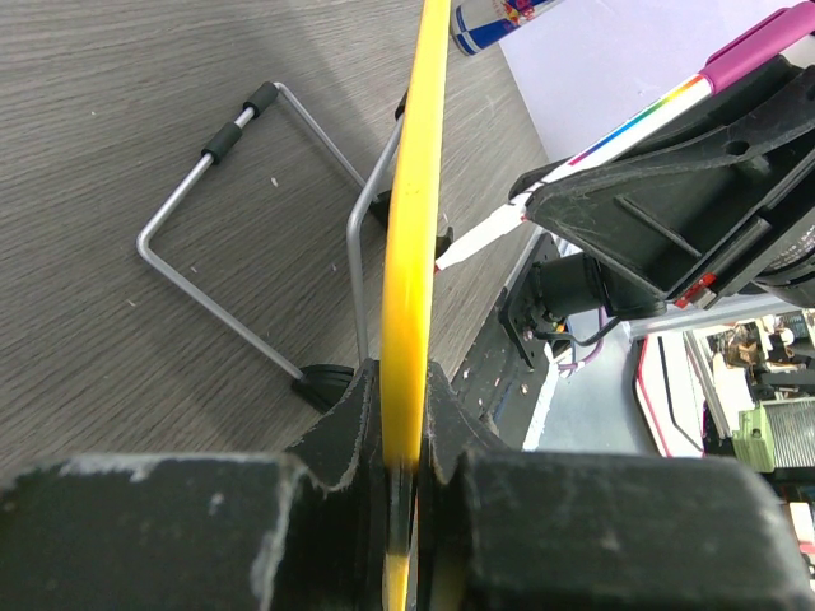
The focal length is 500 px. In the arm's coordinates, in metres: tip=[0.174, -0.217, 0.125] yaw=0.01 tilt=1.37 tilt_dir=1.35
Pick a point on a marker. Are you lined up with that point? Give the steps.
Marker: at (785, 26)
Where the gripper would land if lowered vertically: (196, 415)
Error right in the image ≈ 0.078 m
Error up in the image ≈ 0.124 m
Image right, in the arm's axes = (cos(yaw), sin(yaw)) = (cos(0.01), sin(0.01)) = (1.000, 0.010)
Image up, in the arm's axes = (-sin(yaw), cos(yaw)) = (-0.010, 1.000)
Move = error right × image right + error up × image up = 0.078 × (1.000, 0.010) + 0.124 × (-0.010, 1.000) = (0.077, 0.125) m
New position = tip + move = (0.174, -0.217) + (0.077, 0.125) = (0.251, -0.092) m
Distance to move = √(0.077² + 0.125²) = 0.147 m
Lined up (within 0.02 m)? 0.147 ≥ 0.02, so no
